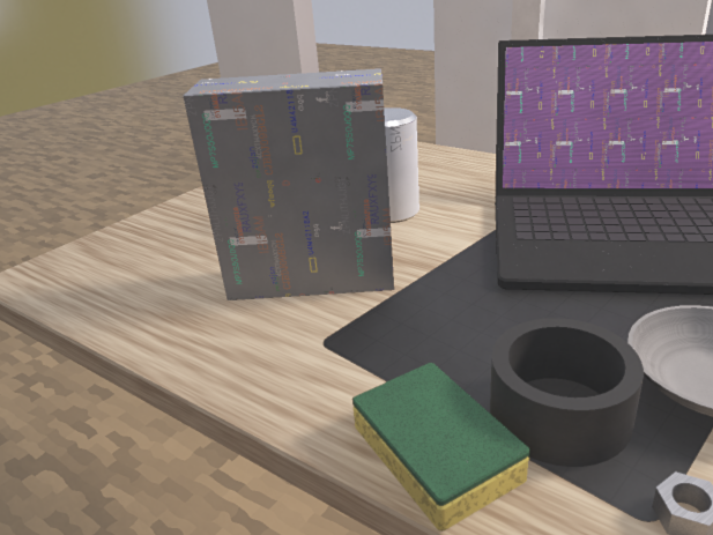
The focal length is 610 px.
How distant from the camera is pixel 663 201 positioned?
683mm

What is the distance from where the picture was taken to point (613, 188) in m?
0.708

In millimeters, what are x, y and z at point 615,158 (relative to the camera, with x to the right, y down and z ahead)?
(309, -130, 705)

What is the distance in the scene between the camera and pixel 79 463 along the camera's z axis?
139.9cm

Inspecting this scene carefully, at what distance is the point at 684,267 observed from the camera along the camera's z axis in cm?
55.5

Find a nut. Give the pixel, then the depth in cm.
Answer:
(693, 497), 34.3 cm

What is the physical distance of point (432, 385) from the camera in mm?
418

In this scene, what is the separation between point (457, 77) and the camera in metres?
1.927

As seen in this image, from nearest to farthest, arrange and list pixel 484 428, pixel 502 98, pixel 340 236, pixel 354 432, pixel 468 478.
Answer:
pixel 468 478
pixel 484 428
pixel 354 432
pixel 340 236
pixel 502 98

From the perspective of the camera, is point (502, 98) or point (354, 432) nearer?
point (354, 432)

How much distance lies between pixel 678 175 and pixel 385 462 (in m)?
0.525

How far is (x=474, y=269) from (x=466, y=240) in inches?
2.58

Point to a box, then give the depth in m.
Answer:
[295, 181], 0.533 m

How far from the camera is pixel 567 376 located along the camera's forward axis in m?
0.450

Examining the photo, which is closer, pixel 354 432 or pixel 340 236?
pixel 354 432

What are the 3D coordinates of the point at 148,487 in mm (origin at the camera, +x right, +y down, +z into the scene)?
(-440, 467, 1321)

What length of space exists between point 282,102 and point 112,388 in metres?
1.338

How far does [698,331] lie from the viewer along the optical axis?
1.535 ft

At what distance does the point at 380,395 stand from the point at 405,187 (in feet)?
1.108
